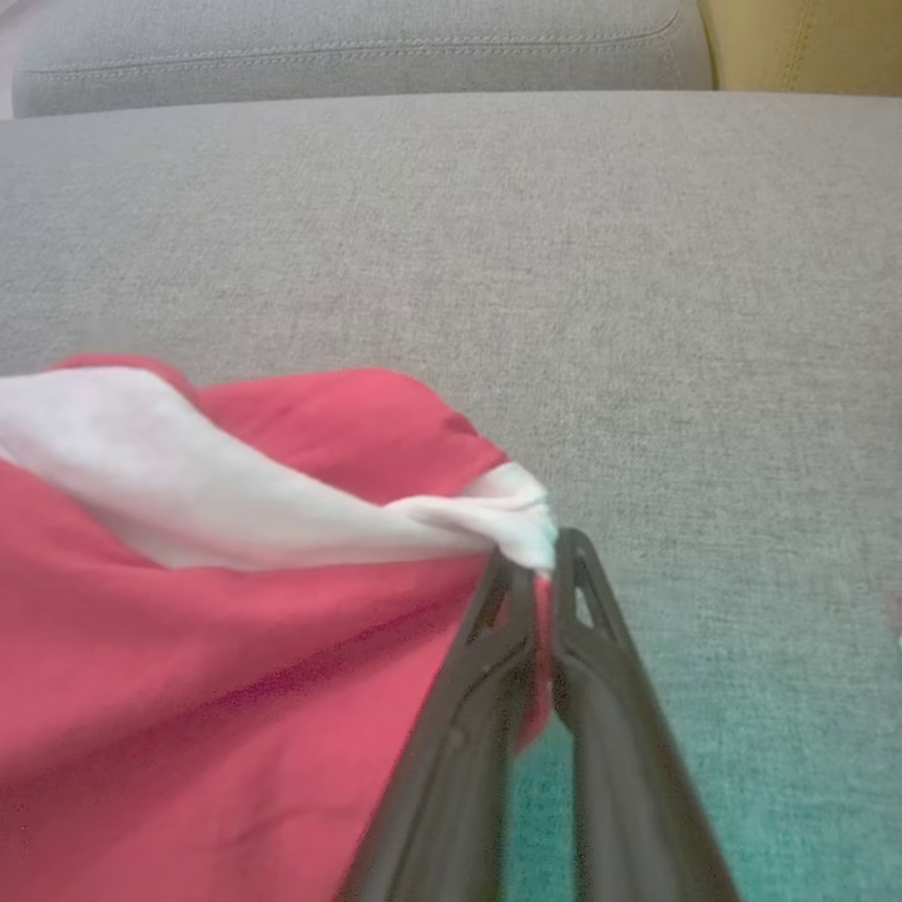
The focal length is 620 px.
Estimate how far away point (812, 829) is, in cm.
11.4
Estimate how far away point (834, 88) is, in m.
0.388
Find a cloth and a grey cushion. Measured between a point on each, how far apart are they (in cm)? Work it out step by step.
Cloth: at (85, 665), depth ≈ 8.8 cm
Grey cushion: at (118, 54), depth ≈ 44.1 cm
Gap in the image plane ≈ 43.1 cm
Depth gap = 44.1 - 8.8 = 35.3 cm
Distance = √(gap in the image plane² + depth gap²) = √(43.1² + 35.3²) = 55.7 cm
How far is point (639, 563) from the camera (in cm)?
14.2
